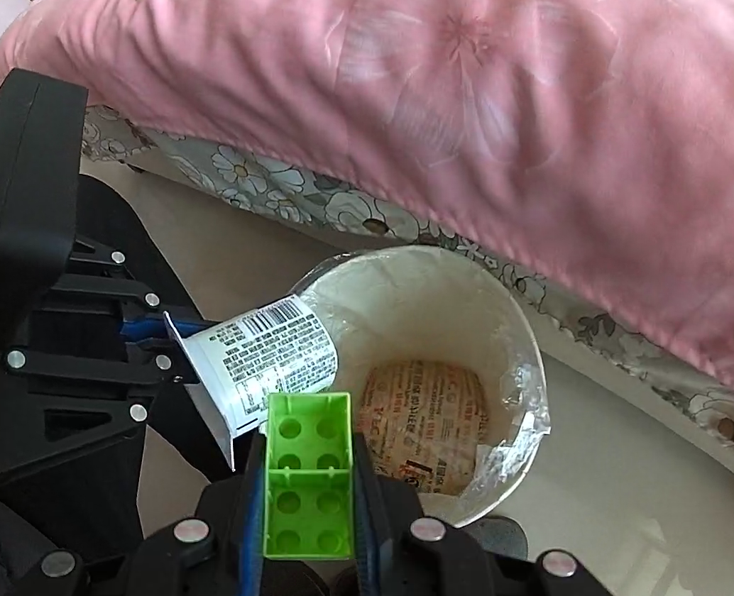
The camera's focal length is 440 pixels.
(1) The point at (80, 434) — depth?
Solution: The camera is 4.6 inches from the point at (80, 434).
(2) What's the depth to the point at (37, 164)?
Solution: About 2.9 inches.
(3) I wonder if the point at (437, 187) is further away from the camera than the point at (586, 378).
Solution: nope
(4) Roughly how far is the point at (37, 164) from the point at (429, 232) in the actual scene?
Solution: I get 13.3 inches.
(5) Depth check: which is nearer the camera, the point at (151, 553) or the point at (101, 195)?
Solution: Pretty sure it's the point at (151, 553).
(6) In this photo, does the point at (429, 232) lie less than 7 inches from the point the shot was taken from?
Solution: nope
